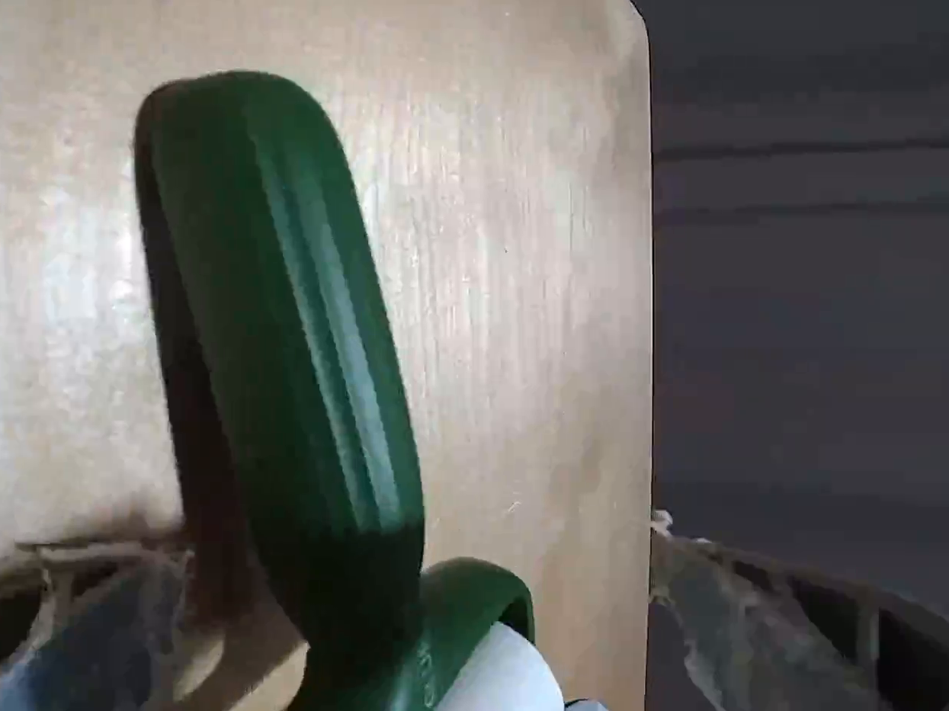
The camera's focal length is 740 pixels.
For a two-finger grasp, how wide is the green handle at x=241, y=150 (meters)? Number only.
0.028
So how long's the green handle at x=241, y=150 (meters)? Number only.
0.094
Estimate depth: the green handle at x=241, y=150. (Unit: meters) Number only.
0.104
